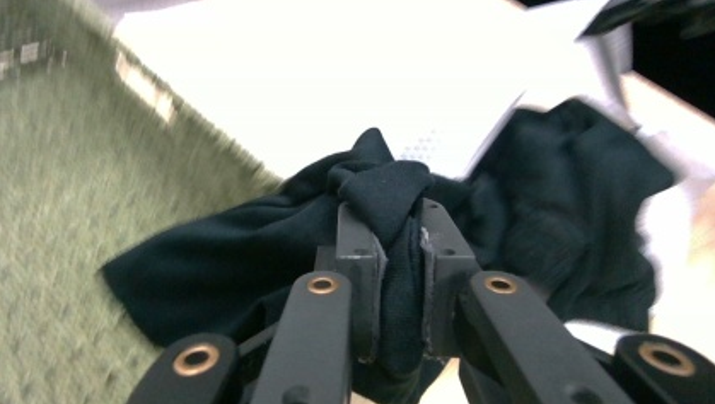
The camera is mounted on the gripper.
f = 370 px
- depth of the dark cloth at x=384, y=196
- ~9.8 cm.
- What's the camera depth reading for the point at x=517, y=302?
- ~6.5 cm.
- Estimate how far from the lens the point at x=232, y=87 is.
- ~34.8 cm.
